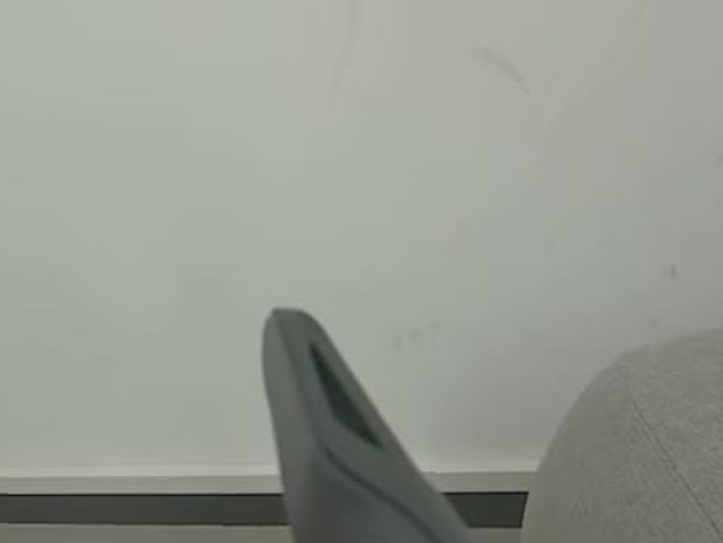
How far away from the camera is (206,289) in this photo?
2.375 feet

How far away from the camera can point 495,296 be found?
2.449 ft

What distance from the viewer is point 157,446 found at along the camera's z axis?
79.2 centimetres

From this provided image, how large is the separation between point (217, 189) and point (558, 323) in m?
0.308

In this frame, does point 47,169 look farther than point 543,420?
No

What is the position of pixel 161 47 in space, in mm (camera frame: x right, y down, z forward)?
(-155, -178, 632)

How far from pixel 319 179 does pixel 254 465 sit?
0.299m

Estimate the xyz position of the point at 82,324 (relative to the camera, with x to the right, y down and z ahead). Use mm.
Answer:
(-255, 50, 729)

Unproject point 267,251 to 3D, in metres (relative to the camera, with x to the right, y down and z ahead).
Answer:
(-0.080, -0.017, 0.713)

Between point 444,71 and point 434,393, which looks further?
point 434,393

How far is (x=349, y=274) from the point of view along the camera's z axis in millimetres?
728

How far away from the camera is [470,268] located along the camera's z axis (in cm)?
73.4

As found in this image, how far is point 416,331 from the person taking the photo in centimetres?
75.6

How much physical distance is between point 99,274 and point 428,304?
288mm

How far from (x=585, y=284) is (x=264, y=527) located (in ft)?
1.234

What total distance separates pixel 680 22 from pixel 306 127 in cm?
26.9

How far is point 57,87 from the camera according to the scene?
0.636 metres

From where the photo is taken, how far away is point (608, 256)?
738 mm

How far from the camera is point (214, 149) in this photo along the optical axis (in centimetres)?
67.1

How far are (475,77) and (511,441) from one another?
1.107 feet
